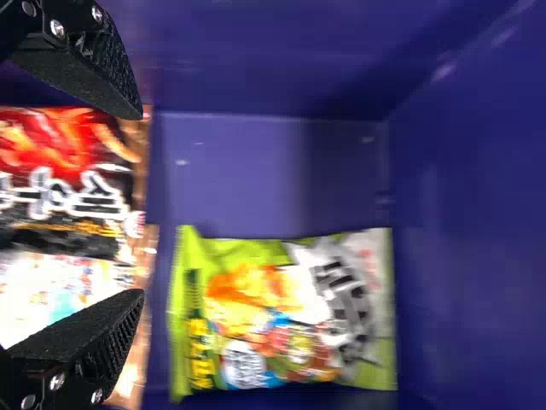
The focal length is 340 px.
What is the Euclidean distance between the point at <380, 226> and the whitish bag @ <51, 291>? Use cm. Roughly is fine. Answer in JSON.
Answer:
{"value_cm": 35}
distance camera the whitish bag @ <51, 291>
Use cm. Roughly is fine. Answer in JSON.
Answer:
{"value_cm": 30}
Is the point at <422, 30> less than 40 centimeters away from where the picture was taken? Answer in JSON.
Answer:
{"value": true}
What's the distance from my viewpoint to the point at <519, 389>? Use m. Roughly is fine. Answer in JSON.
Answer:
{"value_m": 0.23}
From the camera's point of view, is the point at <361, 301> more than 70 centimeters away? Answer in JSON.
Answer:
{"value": false}
